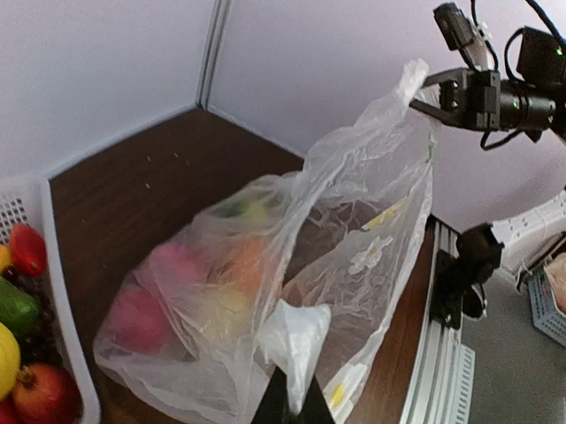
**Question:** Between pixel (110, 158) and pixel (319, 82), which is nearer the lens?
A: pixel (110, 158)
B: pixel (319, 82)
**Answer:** A: pixel (110, 158)

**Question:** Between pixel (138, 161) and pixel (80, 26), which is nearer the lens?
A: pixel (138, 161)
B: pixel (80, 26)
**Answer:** B: pixel (80, 26)

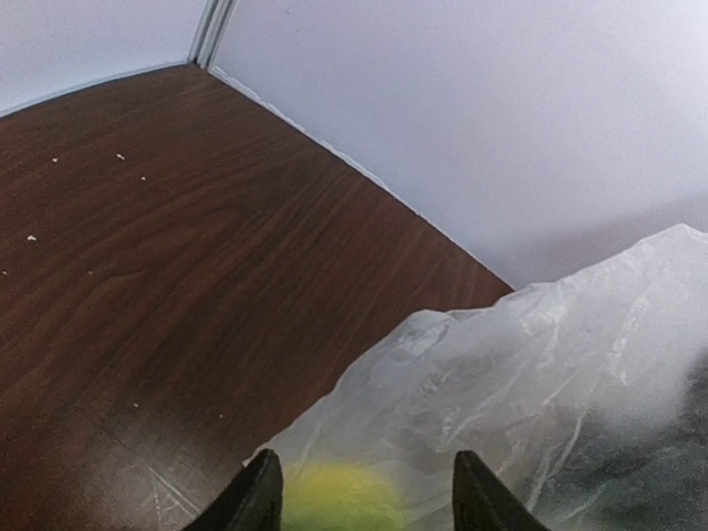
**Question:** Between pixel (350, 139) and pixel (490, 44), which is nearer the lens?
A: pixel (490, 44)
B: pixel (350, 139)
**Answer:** A: pixel (490, 44)

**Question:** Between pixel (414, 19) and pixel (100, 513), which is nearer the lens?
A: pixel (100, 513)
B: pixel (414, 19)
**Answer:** A: pixel (100, 513)

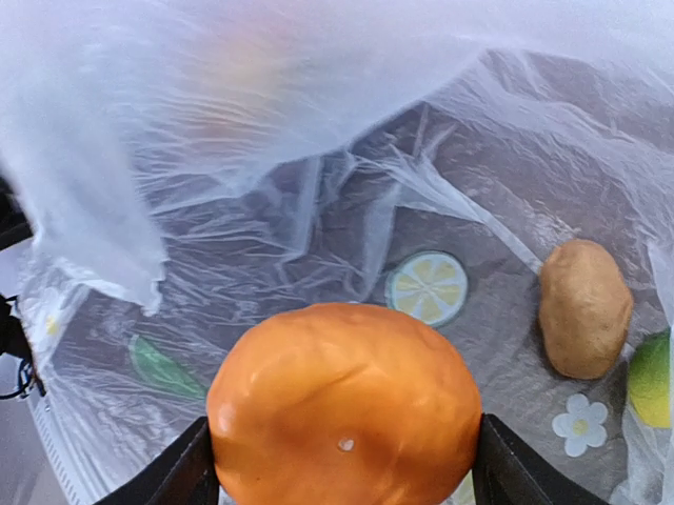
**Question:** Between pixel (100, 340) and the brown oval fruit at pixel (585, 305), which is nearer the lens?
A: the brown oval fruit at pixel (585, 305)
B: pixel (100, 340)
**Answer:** A: the brown oval fruit at pixel (585, 305)

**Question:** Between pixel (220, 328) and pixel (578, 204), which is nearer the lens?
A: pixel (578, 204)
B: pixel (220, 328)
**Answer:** A: pixel (578, 204)

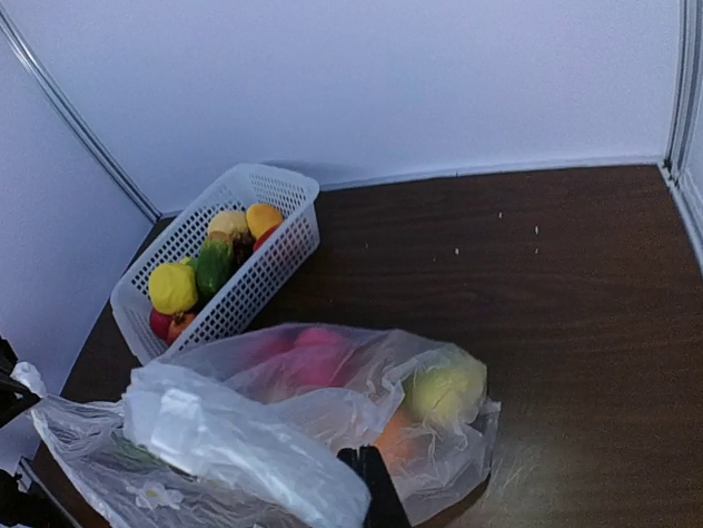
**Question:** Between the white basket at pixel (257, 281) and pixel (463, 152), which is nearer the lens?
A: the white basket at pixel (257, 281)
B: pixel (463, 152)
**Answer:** A: the white basket at pixel (257, 281)

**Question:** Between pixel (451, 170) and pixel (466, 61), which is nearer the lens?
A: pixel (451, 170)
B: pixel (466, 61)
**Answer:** B: pixel (466, 61)

